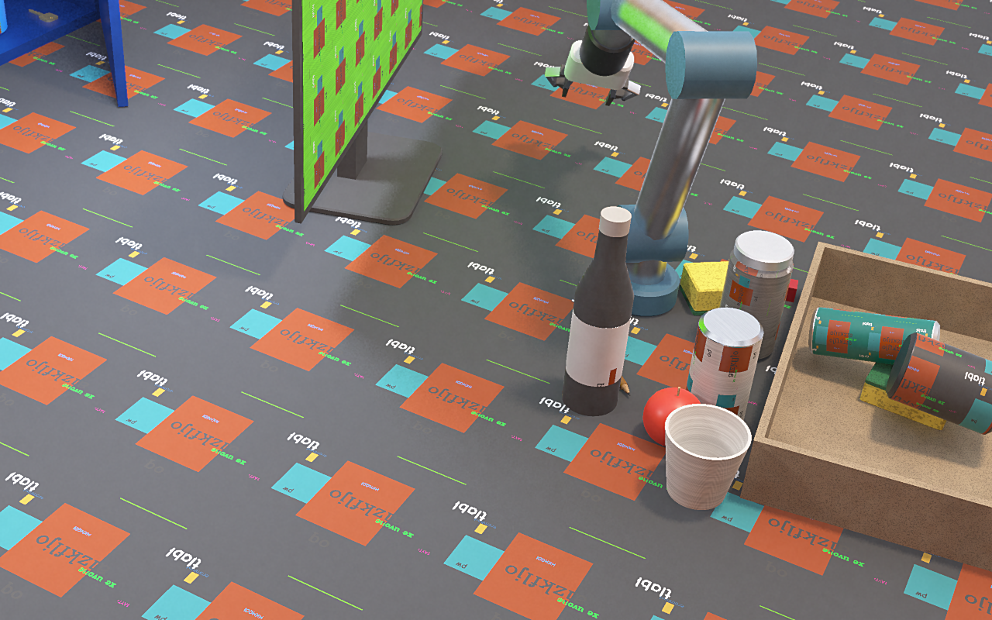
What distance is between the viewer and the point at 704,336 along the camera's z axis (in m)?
1.368

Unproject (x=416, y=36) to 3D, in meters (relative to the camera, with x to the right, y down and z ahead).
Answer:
(-0.114, -0.394, 1.952)

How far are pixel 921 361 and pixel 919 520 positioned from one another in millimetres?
177

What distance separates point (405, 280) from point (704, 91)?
1.520 ft

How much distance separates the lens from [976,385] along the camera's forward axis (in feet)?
4.493

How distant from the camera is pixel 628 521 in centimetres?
130.7

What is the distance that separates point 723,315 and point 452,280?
14.70 inches

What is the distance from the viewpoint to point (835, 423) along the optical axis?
4.754ft

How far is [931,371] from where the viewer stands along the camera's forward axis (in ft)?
4.515

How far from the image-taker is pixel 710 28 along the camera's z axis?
2.318m

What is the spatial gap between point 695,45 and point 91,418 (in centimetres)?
70.7

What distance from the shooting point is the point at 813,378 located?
1.512m

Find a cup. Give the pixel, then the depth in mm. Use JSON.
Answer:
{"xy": [707, 439], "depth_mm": 1354}

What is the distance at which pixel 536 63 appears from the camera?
7.048ft

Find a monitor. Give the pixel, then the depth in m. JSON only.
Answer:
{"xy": [340, 105], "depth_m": 1.610}

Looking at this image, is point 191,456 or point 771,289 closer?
point 191,456

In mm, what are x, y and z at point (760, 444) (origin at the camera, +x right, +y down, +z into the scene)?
(254, 129, 1303)

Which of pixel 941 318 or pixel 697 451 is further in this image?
pixel 941 318
